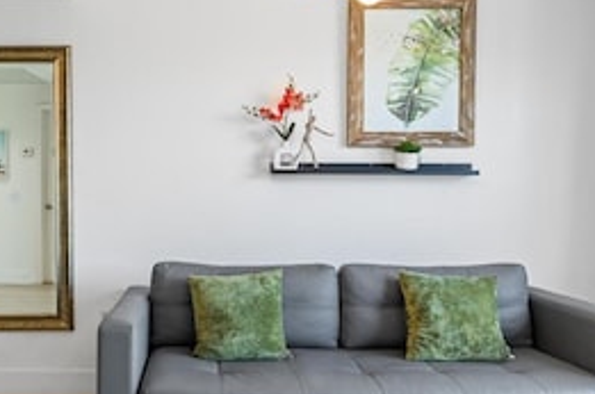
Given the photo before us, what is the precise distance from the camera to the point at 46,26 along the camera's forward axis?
14.0ft

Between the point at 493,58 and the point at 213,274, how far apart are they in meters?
2.04

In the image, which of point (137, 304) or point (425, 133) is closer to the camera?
point (137, 304)

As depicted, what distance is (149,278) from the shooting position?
4.36 m

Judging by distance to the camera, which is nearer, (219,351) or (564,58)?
(219,351)

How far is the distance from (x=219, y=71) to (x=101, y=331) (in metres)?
1.88

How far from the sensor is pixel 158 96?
4317 millimetres

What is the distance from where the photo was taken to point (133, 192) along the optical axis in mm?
4309

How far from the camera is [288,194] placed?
14.4 feet

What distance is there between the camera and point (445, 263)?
14.7 ft

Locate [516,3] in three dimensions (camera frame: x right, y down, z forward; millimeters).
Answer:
(1211, -1096, 4548)

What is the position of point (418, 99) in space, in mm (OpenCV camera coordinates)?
(661, -553, 4452)

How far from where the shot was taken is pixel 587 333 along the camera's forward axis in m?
3.59

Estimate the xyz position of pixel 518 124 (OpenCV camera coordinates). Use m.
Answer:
(1.23, -0.41, 4.55)

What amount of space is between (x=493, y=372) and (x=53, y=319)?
2394mm

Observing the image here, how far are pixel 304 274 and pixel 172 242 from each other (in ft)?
2.78

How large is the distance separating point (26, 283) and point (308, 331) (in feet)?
5.52

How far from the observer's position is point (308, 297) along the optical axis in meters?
3.92

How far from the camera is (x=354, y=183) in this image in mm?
4430

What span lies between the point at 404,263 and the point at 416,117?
2.72 feet

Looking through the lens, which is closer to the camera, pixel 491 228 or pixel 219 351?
pixel 219 351
